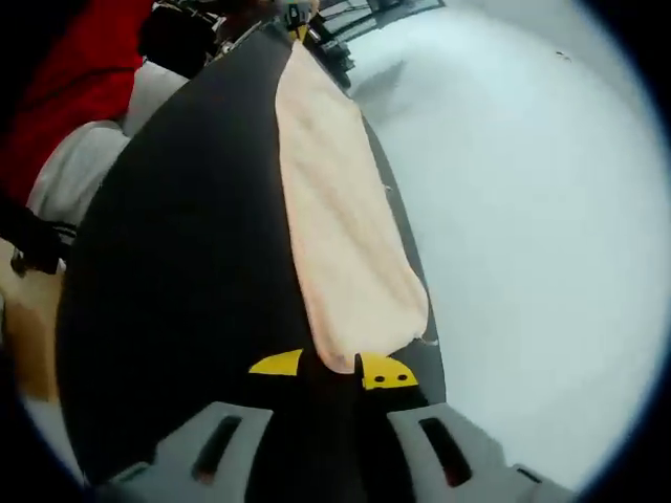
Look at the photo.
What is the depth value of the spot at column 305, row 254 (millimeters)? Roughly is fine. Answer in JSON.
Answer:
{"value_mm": 158}
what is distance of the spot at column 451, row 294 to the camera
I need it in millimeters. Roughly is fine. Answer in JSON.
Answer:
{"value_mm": 588}
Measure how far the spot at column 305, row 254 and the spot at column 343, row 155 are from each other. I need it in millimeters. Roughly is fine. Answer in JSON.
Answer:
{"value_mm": 217}
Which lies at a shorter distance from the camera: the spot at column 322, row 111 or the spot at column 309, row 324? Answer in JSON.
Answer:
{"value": "spot at column 309, row 324"}
